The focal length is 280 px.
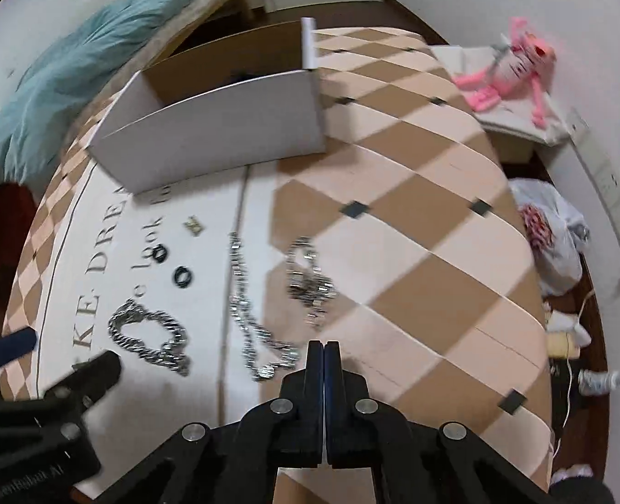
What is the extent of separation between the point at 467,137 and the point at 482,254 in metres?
0.106

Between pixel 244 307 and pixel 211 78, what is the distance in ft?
0.763

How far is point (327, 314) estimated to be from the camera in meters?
0.147

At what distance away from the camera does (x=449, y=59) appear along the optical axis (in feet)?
2.141

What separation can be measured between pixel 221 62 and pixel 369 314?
26.1cm

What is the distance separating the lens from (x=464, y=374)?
120 millimetres

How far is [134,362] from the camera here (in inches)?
5.98

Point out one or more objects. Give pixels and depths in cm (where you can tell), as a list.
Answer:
- thin silver chain (252, 328)
- small tangled chain (309, 277)
- table (416, 259): 15.2 cm
- chunky silver bracelet (151, 332)
- white box (215, 130): 17.2 cm

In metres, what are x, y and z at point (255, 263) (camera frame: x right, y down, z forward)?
(-0.032, 0.006, 0.168)

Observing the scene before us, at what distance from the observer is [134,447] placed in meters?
0.126

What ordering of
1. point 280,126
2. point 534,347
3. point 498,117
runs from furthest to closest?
point 498,117 → point 280,126 → point 534,347

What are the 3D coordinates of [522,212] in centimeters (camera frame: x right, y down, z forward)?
(42.9, -9.1, 45.5)

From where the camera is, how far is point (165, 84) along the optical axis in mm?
231

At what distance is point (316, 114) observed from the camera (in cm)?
16.6

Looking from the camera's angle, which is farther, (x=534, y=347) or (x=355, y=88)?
(x=355, y=88)

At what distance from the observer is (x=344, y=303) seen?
14.8cm

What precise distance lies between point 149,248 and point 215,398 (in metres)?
0.120

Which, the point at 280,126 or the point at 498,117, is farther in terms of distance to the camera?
the point at 498,117
